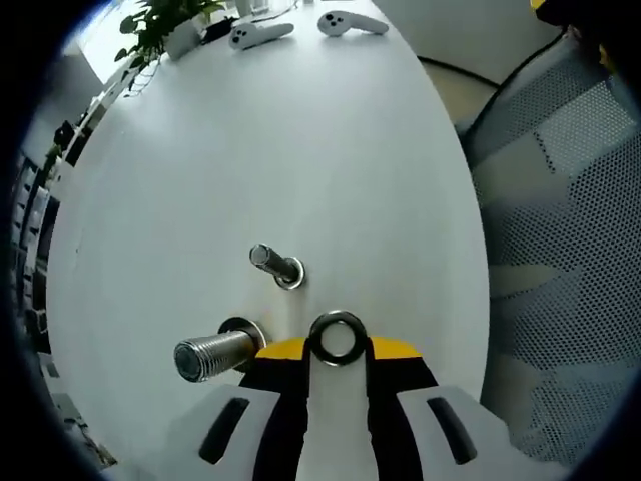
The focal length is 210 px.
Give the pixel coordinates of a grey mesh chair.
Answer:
(561, 230)

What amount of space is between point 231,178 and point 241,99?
5.05 inches

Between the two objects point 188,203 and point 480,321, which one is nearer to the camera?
point 480,321

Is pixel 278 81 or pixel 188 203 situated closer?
pixel 188 203

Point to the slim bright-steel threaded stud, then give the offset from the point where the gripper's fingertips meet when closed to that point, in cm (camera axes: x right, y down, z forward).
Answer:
[274, 263], offset (-2.2, -4.3, -3.7)

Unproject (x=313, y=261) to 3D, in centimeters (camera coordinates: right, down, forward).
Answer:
(-1.3, 1.1, 14.2)

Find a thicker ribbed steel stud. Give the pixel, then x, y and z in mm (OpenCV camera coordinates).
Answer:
(212,354), at (-52, 47, 72)

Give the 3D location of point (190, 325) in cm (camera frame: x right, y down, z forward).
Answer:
(-11.3, 6.4, 13.1)

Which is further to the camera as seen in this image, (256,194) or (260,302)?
(256,194)

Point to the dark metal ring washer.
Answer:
[337, 338]

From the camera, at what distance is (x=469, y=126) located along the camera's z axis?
15.9cm

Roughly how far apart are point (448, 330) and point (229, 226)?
180mm

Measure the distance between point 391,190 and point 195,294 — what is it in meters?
0.172

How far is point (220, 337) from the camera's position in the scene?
9.1 centimetres

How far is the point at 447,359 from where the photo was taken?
0.396 ft

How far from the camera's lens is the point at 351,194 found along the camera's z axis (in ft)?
0.508

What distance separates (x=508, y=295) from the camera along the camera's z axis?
134mm

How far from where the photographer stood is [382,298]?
0.135m

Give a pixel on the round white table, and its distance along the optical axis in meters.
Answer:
(300, 140), 0.171 meters

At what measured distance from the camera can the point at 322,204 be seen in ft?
0.503

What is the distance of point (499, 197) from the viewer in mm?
152

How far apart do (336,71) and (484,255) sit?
0.267m
